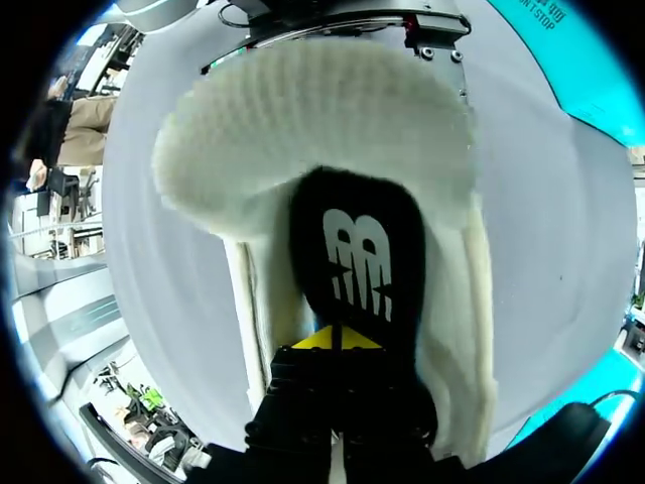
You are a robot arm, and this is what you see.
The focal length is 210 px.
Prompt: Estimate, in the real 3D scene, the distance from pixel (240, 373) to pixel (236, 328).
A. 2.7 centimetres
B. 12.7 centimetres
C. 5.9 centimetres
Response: C

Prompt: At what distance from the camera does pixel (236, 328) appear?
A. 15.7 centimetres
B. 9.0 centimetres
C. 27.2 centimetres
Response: A

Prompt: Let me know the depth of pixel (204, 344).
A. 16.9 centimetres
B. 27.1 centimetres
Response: A

